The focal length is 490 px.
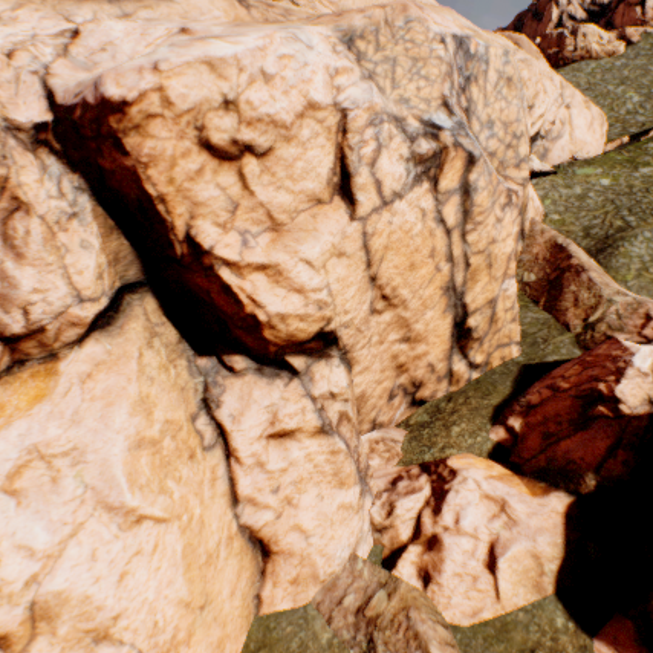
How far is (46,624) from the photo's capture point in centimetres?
1173

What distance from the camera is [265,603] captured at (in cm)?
1521

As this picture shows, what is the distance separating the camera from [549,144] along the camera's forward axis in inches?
1472

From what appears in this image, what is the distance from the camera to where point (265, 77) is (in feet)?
44.4

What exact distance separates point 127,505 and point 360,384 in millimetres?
8357

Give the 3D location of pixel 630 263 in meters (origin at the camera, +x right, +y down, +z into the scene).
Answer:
(18.06, -3.73, 27.01)

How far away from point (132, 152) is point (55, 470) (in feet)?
26.4

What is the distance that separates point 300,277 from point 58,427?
730cm

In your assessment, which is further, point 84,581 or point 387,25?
point 387,25

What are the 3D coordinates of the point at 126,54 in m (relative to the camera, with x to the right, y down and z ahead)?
(-6.53, -9.07, 16.90)

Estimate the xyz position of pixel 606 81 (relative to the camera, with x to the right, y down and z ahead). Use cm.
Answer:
(3601, -3146, 5835)

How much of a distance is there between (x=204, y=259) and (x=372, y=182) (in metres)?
5.68

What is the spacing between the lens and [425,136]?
16.0 metres

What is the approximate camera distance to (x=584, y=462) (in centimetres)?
1650

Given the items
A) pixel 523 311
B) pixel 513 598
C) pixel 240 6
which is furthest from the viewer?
pixel 523 311

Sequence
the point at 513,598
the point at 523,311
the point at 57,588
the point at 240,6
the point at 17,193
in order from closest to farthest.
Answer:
the point at 57,588 → the point at 17,193 → the point at 513,598 → the point at 240,6 → the point at 523,311

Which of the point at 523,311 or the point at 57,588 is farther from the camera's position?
the point at 523,311

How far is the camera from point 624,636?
13269mm

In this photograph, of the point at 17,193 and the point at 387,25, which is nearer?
the point at 17,193

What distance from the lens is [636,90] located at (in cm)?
5565

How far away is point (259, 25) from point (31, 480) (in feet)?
56.6

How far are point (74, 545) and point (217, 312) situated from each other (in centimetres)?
699

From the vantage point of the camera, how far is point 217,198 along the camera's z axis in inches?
556
